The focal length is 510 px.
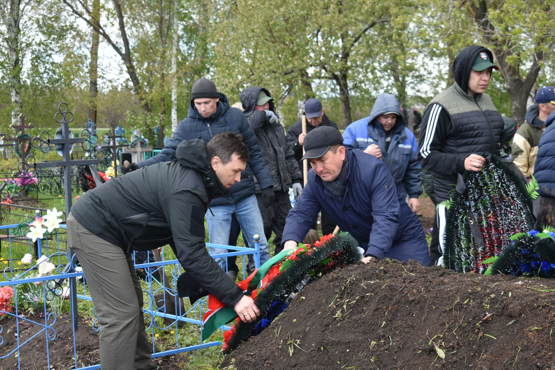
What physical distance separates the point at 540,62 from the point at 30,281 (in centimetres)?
976

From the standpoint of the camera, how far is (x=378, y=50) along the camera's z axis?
55.1 feet

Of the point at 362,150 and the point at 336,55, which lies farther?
the point at 336,55

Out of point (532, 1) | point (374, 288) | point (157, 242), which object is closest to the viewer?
point (374, 288)

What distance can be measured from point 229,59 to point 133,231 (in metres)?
15.0

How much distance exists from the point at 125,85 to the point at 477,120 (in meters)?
21.0

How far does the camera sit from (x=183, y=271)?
16.8ft

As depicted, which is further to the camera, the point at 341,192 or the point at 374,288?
the point at 341,192

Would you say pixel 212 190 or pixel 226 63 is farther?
pixel 226 63

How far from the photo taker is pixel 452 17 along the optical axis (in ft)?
38.9

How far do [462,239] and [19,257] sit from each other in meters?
5.30

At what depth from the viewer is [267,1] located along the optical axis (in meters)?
16.2

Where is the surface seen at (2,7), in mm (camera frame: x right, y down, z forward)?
(-10129, -6513, 18906)

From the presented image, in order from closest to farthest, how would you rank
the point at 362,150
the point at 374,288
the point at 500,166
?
1. the point at 374,288
2. the point at 500,166
3. the point at 362,150

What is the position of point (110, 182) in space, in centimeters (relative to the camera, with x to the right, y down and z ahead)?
(-93, -1, 287)

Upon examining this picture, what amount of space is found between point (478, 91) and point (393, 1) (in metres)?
13.0

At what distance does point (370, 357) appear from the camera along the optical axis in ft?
7.02

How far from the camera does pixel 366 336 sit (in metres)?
2.22

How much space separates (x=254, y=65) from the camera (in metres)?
16.8

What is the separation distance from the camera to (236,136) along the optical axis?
2727mm

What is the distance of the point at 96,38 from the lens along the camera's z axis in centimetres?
2225

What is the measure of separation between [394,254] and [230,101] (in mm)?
14236

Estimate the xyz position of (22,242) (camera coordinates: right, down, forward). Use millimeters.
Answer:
(-3171, 718, 6402)
